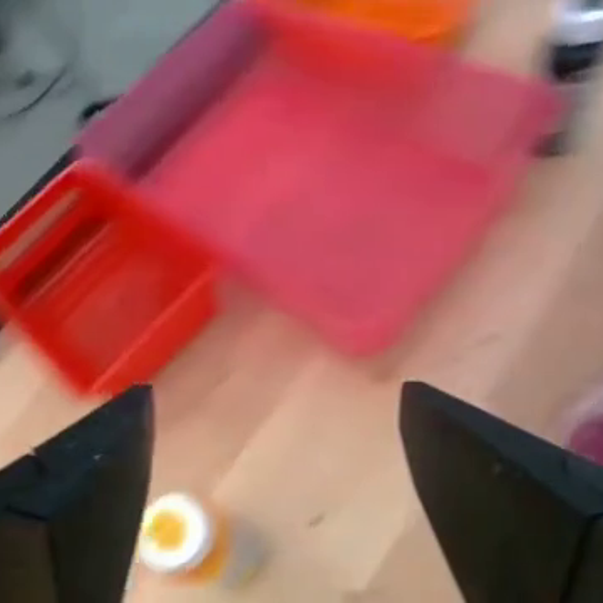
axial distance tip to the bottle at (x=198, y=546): 0.069 meters.
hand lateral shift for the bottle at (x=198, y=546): Left: 0.020 meters.
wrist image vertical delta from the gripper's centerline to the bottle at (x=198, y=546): Down: 0.104 meters.
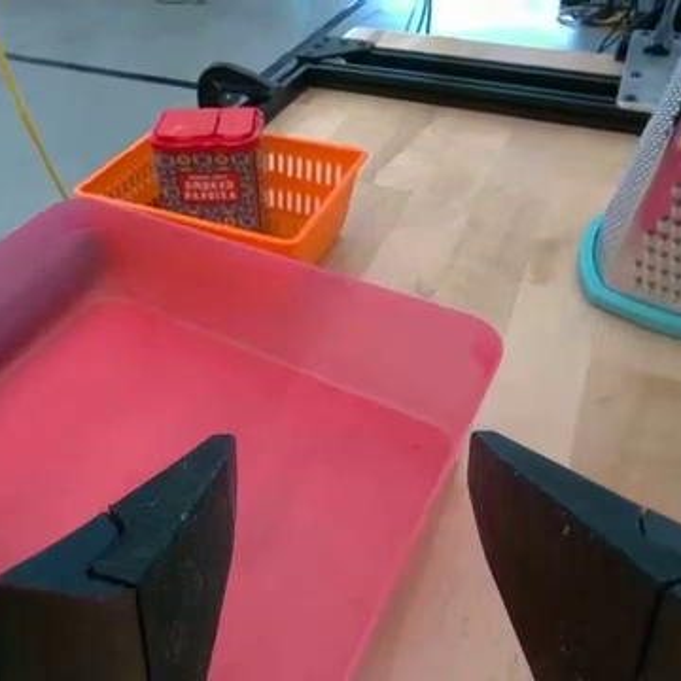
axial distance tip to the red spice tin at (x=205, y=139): 0.280 meters.
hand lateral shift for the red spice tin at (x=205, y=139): Left: 0.062 meters.
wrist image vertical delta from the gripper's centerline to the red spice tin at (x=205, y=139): Up: 0.047 meters.
